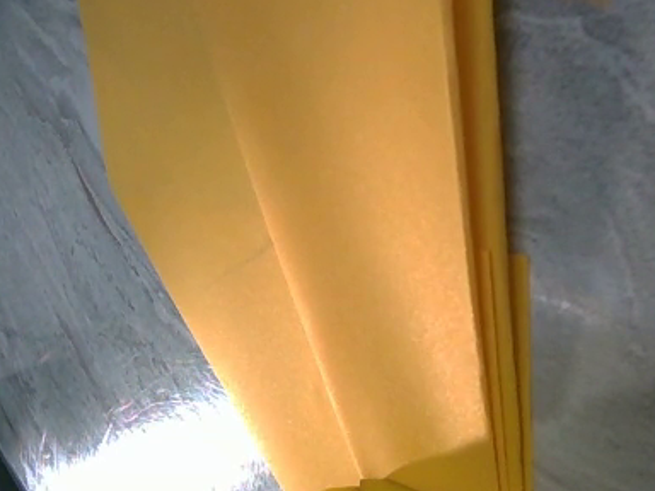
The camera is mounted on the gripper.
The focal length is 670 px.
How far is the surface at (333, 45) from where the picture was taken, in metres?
~0.074 metres
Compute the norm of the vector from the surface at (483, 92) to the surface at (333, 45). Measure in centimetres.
~2.0 centimetres
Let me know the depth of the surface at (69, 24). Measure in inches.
~5.4 inches
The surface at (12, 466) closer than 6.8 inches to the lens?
no
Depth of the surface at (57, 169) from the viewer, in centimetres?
~16.4 centimetres
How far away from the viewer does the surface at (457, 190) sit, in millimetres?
~66 millimetres
